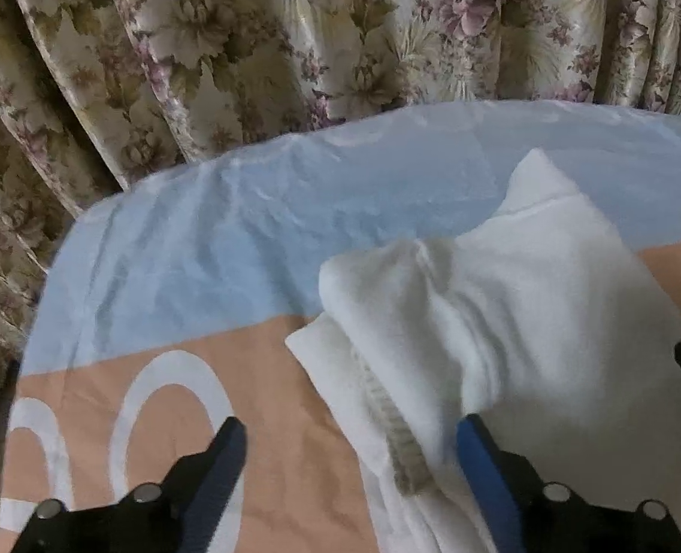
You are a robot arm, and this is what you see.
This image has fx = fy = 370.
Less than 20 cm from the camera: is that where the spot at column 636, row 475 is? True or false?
True
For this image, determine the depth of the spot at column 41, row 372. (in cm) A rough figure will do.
24
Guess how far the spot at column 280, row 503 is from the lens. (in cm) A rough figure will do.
16
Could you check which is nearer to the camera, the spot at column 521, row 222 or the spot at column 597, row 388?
spot at column 597, row 388
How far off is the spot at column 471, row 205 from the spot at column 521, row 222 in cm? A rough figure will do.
8
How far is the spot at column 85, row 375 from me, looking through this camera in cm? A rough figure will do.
24
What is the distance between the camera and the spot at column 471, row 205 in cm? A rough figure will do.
28
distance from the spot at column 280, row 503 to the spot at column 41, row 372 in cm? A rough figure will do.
26
